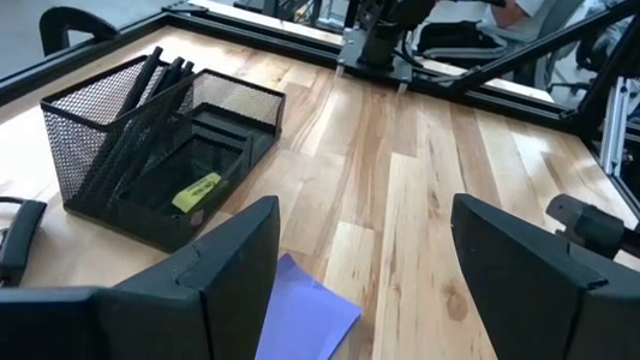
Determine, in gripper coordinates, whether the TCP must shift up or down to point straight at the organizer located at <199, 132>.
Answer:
down
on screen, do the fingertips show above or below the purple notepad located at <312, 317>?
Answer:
Above.
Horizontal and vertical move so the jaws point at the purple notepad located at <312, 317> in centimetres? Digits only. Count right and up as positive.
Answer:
-2.9, -15.8
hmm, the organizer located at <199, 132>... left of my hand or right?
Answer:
left
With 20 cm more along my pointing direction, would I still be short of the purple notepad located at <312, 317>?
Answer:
Nope.
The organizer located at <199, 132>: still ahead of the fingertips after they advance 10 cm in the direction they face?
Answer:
Yep.
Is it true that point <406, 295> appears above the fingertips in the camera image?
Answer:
Nope.
